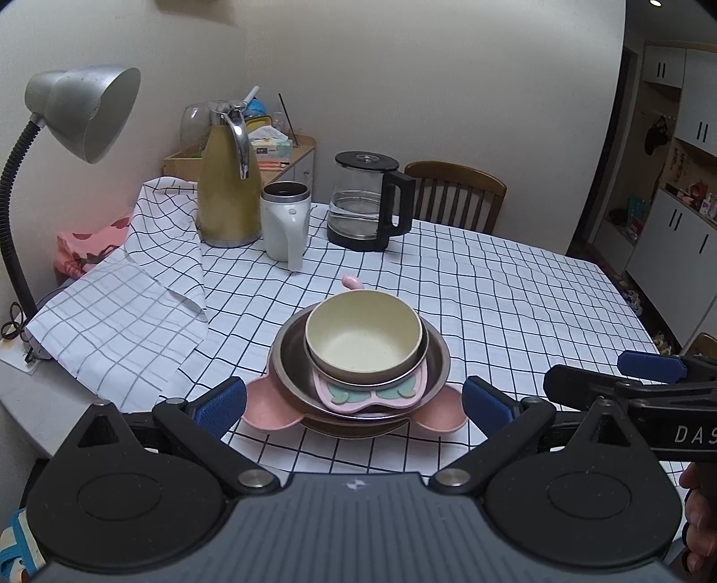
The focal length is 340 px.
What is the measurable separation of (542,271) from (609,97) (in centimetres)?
108.2

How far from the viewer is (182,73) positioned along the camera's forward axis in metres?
0.777

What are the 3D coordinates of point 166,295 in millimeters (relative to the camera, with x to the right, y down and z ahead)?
(-299, -5, 475)

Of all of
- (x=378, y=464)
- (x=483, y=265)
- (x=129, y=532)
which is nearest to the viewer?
(x=129, y=532)

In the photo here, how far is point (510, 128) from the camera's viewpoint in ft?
3.798

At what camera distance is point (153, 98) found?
70.2cm

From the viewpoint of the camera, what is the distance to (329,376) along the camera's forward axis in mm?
294

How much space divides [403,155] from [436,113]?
235mm

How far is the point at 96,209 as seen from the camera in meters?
0.618

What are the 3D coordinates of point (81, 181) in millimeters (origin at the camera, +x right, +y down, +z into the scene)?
(-634, -272, 550)

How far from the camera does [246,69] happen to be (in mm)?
1135

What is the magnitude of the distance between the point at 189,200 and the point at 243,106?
0.951 ft

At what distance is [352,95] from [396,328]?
1197 mm

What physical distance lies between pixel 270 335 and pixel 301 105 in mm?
1149

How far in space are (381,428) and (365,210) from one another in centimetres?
44.2

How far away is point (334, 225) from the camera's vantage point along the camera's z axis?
669 millimetres

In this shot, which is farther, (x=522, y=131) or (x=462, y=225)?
(x=462, y=225)

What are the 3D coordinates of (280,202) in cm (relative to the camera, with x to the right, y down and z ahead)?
(-12.5, -16.1, 53.7)

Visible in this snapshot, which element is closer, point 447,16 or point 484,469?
point 484,469

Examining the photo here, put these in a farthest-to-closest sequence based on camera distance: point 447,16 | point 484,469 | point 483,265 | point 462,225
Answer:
point 462,225 > point 447,16 > point 483,265 > point 484,469

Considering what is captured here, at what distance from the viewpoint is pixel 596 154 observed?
1119mm

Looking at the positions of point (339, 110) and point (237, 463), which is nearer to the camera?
point (237, 463)

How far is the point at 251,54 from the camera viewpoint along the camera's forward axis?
1.097m
